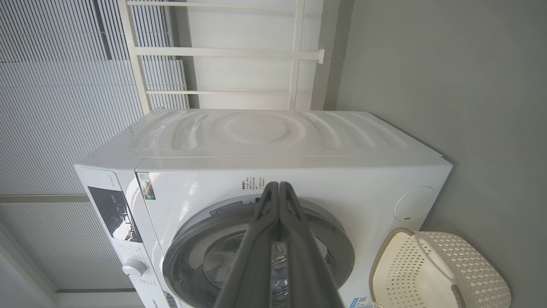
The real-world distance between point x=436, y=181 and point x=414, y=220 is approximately 11 centimeters.
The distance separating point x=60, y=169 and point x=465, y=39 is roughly 220 centimeters.
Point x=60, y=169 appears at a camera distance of 145 centimeters.
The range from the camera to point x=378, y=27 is 78 centimeters.
